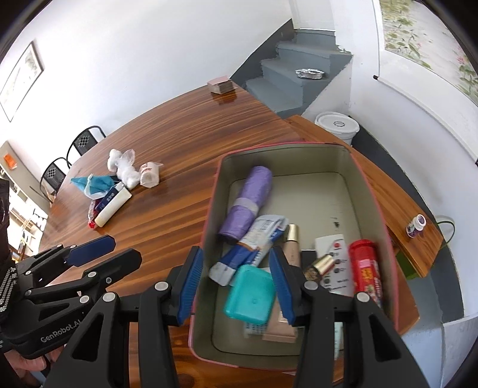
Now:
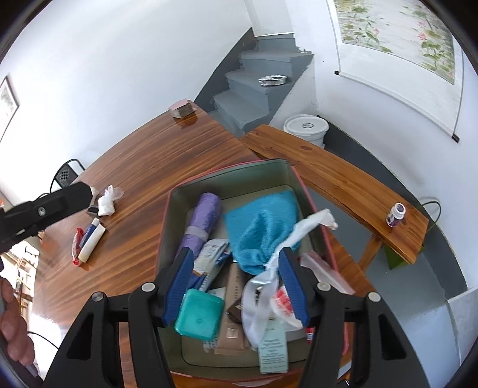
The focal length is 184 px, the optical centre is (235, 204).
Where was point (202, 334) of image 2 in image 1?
[255, 316]
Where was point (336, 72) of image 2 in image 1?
[375, 77]
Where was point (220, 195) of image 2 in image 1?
[272, 171]
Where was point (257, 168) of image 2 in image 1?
[313, 150]
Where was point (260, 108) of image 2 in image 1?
[293, 99]
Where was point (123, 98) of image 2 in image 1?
[154, 71]
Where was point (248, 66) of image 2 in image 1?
[284, 56]
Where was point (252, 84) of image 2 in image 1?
[288, 74]
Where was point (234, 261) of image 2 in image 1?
[290, 239]
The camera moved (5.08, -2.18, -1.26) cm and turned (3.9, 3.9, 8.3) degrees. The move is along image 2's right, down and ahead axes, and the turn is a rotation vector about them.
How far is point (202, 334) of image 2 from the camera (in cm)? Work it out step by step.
In image 1: (255, 316)
Lens distortion: too large to triangulate
Depth by eye ≈ 14.0 cm
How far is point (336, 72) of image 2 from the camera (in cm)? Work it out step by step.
In image 1: (375, 77)
Lens distortion: too large to triangulate
Depth by eye ≈ 76.8 cm
